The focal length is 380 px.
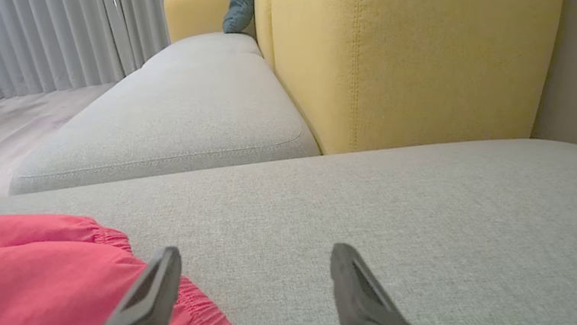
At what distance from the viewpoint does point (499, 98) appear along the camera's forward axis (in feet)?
1.929

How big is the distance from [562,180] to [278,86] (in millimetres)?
752

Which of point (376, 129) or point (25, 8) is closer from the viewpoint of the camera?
point (376, 129)

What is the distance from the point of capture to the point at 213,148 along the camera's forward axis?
62.9cm

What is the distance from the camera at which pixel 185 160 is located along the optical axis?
0.618 meters

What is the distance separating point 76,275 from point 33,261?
3.4 cm

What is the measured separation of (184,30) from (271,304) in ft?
9.215

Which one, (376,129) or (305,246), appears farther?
(376,129)

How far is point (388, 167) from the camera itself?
15.91 inches

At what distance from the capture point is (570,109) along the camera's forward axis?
1.888 feet

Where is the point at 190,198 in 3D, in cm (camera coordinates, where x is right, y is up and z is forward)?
(-9.5, -3.4, 35.7)

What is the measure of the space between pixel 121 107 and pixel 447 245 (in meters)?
0.771

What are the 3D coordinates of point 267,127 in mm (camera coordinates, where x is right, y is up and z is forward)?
(-38, 60, 686)

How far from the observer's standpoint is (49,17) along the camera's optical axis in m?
3.353

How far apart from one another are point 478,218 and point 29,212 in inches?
16.66

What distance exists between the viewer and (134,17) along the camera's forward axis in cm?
348.2

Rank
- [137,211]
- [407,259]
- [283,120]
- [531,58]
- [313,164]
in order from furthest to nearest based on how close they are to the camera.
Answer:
[283,120], [531,58], [313,164], [137,211], [407,259]

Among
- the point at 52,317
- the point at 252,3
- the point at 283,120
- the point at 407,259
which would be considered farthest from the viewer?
the point at 252,3

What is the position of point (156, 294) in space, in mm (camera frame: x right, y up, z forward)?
(-31, -31, 83)

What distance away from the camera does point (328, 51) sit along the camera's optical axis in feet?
2.020

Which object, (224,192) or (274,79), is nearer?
(224,192)

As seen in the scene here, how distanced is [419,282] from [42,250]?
0.222m

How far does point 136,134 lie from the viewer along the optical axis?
0.669 meters
